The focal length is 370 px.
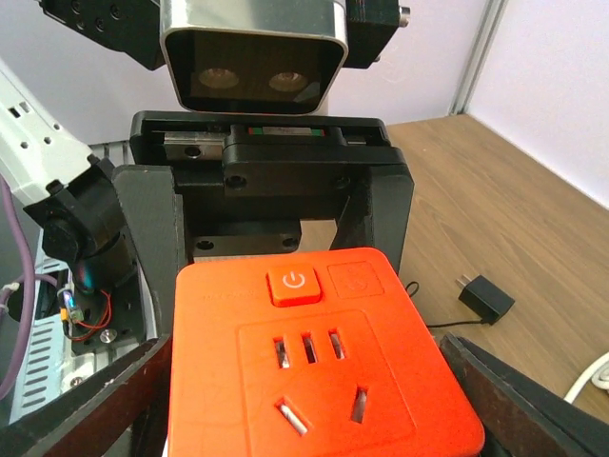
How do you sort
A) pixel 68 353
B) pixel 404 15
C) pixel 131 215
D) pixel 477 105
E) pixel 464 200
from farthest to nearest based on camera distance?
pixel 477 105, pixel 464 200, pixel 68 353, pixel 131 215, pixel 404 15

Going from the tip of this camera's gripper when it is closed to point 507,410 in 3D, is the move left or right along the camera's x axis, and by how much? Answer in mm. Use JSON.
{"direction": "right", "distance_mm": 34}

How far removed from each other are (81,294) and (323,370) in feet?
1.40

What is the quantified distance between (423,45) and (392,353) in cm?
80.2

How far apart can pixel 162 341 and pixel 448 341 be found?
68mm

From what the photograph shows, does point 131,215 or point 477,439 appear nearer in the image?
point 477,439

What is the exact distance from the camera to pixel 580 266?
1.657 feet

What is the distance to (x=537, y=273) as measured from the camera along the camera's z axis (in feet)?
1.61

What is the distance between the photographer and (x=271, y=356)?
0.08 metres

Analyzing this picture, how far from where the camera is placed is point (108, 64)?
564 millimetres

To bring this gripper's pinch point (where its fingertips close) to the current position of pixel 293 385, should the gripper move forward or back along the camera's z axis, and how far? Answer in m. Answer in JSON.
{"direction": "back", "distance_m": 0.023}

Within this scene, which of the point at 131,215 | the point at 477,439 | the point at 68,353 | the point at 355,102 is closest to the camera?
the point at 477,439

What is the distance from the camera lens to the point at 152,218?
0.390 feet

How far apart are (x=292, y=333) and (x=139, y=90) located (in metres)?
0.64

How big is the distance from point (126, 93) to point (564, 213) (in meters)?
0.73

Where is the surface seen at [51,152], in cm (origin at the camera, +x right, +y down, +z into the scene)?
(-21.9, -6.6, 31.7)

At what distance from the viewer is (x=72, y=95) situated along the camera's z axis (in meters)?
0.58

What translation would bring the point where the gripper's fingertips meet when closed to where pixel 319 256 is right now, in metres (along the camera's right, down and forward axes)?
(0.003, -0.026, 0.005)

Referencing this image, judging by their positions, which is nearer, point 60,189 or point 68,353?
point 60,189

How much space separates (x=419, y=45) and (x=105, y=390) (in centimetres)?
82.4

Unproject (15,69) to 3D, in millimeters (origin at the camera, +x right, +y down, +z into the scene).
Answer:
(-417, -231, 530)

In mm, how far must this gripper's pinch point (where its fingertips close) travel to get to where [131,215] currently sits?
71

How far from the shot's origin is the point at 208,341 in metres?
0.08

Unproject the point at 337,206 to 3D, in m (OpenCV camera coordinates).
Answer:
(0.014, -0.011, 0.166)

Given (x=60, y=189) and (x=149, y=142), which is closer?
(x=149, y=142)

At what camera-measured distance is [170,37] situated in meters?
0.08

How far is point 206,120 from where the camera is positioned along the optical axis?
0.451ft
